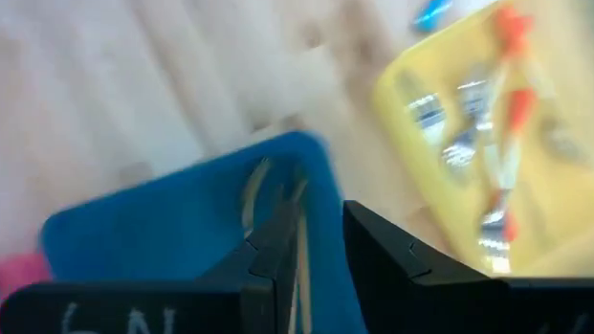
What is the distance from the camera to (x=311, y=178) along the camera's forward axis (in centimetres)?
26.4

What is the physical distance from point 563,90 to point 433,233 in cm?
18.9

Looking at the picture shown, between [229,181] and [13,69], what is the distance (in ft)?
0.61

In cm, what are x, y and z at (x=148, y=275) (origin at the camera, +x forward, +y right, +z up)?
(25.5, -12.2, -8.9)

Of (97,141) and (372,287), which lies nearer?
(372,287)

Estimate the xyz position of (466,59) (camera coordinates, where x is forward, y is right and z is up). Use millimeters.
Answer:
(284, 155, 98)

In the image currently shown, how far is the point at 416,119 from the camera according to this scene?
0.27 meters

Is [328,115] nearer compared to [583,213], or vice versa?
[328,115]

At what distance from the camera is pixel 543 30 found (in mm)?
293

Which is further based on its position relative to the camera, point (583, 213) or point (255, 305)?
point (583, 213)

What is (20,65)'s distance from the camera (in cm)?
24.0

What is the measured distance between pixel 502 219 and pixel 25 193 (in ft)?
1.34

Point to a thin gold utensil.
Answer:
[301,271]

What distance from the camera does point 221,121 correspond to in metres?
0.26

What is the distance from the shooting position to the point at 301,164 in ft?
0.88

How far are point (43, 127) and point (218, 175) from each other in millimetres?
141

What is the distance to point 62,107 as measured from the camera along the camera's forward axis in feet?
0.80

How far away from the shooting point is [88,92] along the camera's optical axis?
246mm
